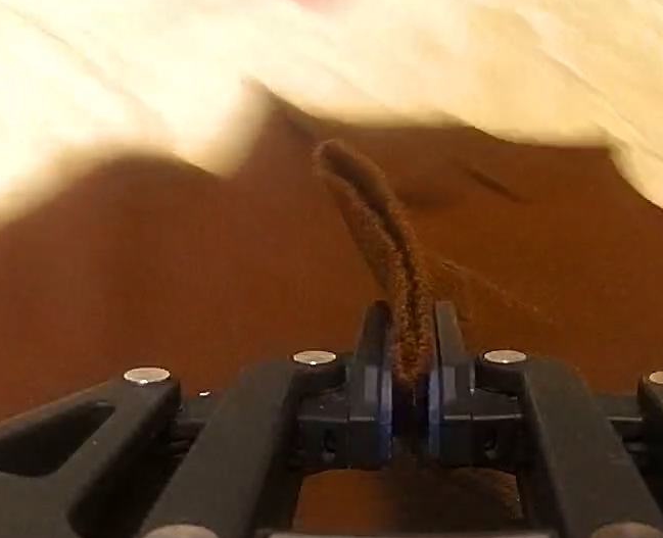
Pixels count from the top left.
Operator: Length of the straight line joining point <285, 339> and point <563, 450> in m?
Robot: 0.153m.
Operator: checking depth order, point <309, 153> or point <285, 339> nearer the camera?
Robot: Point <285, 339>.
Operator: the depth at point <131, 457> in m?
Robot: 0.083m.
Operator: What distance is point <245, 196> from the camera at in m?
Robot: 0.264m.
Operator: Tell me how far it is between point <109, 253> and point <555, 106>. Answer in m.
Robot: 0.223m.
